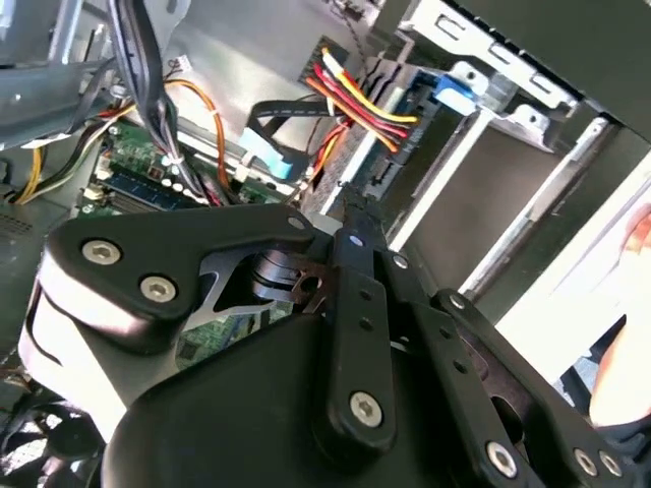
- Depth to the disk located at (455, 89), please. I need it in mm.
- 166 millimetres
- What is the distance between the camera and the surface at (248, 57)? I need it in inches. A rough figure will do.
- 12 inches
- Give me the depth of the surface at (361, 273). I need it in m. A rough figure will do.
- 0.10 metres
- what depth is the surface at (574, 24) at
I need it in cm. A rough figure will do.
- 15 centimetres
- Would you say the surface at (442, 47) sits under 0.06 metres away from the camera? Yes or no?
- No
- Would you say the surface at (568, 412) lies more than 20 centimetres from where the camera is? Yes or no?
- No
